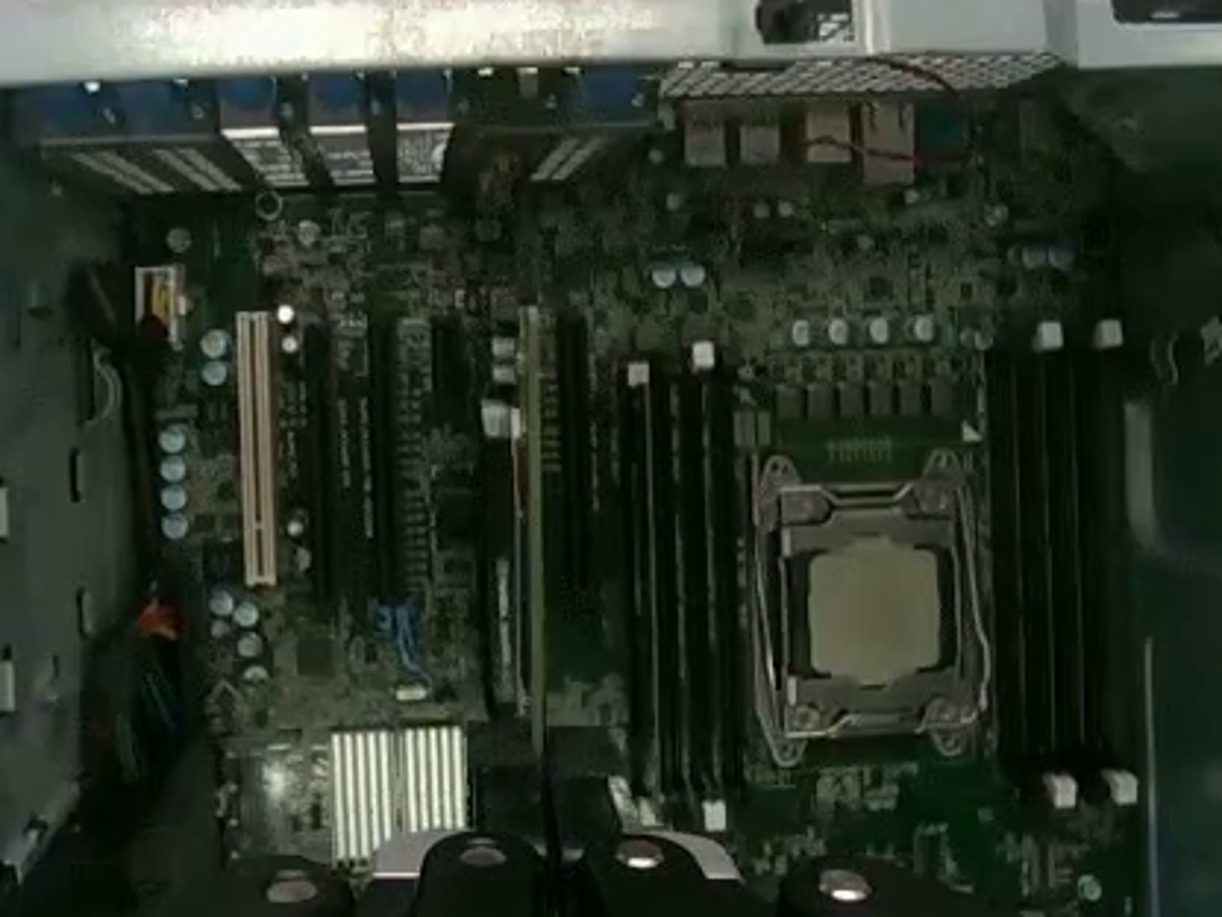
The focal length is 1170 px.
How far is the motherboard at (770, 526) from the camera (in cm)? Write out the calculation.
Actual size: about 31.6 cm
Edges: (162, 546), (1116, 516)
Apparent size = sqrt((1116 - 162)^2 + (546 - 516)^2) = 954 px
Distance from the camera = focal length * actual size / apparent size = 1170 * 31.6 / 954 = 38.8 cm
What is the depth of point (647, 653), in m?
0.38
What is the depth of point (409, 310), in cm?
37.9
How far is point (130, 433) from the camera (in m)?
0.37
